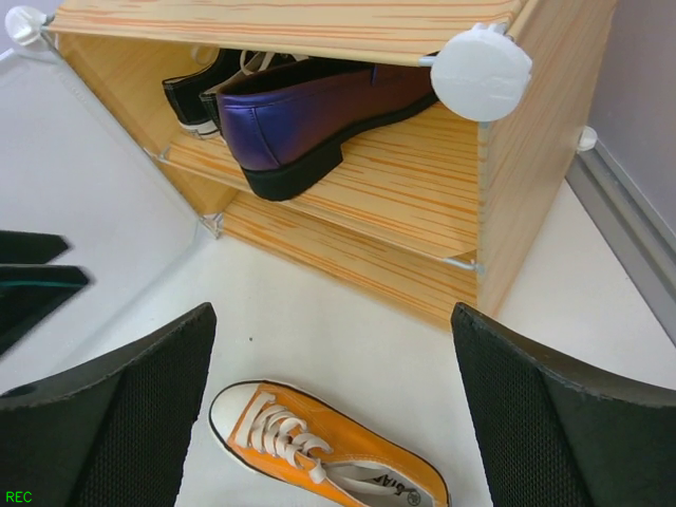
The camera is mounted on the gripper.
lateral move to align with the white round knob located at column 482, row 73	Right by 2 inches.
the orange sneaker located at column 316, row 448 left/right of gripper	Left.
